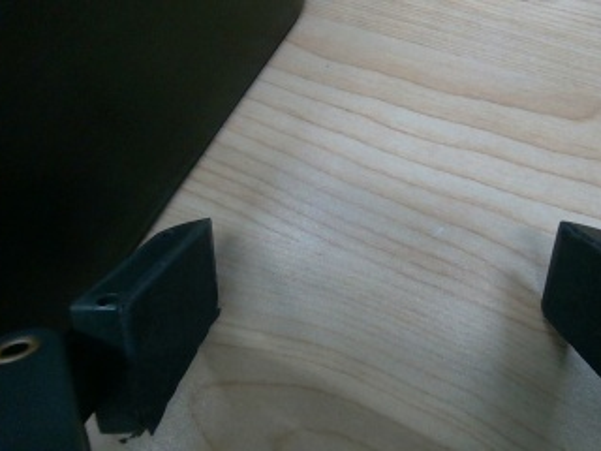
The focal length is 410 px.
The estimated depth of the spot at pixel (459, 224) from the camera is 107 millimeters.
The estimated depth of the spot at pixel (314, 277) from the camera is 105 millimeters.
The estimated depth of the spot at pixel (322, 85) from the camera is 135 millimeters.
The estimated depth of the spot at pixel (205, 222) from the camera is 89 millimeters.
